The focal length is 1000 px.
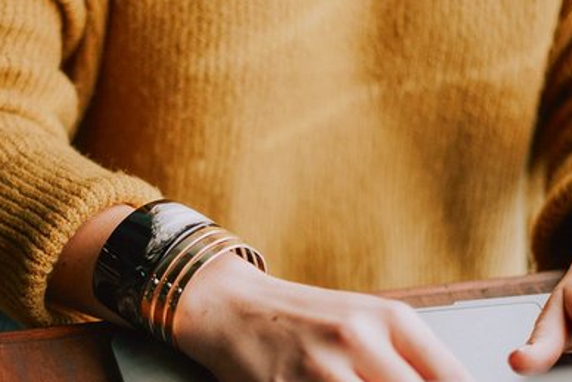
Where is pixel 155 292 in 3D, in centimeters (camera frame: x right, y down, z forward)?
(-7, 6, 56)

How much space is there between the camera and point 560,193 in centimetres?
77

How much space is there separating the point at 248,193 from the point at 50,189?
28 centimetres

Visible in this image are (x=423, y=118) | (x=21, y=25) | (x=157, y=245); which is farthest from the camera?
(x=423, y=118)

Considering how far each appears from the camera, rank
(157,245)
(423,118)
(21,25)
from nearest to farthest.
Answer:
(157,245)
(21,25)
(423,118)

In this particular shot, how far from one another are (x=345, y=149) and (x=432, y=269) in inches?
6.5

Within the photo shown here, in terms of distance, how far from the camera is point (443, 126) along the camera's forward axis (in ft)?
3.01

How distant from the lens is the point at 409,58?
884 mm

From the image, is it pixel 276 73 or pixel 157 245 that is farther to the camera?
pixel 276 73

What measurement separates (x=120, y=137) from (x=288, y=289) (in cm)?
33

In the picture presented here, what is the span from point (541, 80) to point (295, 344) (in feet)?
1.56

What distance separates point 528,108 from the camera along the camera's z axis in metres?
0.92

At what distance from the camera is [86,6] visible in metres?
0.77

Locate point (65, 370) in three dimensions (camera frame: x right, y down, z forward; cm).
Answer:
(-12, 10, 54)

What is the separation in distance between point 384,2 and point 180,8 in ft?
0.62

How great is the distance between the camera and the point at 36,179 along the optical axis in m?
0.61

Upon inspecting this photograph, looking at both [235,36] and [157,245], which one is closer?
[157,245]

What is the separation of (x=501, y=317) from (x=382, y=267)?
12.8 inches

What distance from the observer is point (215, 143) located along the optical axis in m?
0.83

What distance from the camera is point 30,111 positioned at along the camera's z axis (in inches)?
27.2

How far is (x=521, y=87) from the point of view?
35.4 inches

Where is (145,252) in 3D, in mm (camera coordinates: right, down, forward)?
(-82, 36, 581)
